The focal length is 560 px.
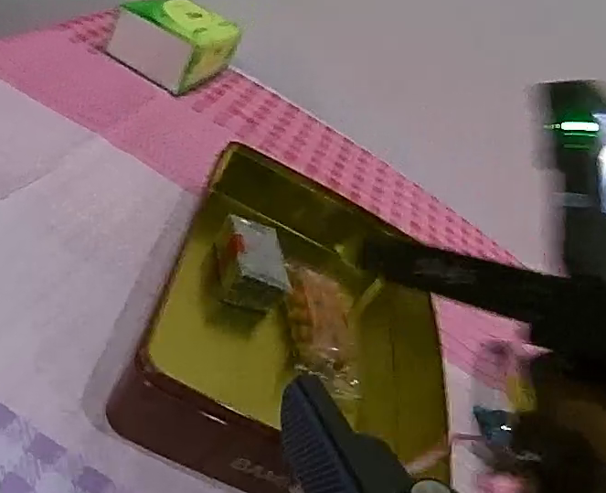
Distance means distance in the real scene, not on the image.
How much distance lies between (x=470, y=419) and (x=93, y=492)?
0.966ft

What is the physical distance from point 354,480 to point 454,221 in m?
0.62

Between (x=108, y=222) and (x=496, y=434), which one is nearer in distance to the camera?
(x=108, y=222)

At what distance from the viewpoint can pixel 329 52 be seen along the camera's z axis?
0.65m

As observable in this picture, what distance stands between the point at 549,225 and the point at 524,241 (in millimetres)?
41

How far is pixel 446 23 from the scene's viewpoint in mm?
605

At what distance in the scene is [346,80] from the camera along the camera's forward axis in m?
0.66

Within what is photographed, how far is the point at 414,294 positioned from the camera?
1.357 feet

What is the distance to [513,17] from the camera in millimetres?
583

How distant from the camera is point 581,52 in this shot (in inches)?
22.88

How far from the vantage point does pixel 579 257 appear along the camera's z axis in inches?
7.58

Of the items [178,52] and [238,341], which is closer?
[238,341]

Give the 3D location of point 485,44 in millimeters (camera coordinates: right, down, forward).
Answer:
(227, -225, 606)

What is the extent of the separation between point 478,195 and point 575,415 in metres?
0.54

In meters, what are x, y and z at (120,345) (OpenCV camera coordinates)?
(-0.095, 0.053, 0.281)

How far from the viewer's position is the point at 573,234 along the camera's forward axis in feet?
0.64

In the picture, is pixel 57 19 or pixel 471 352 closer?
pixel 471 352
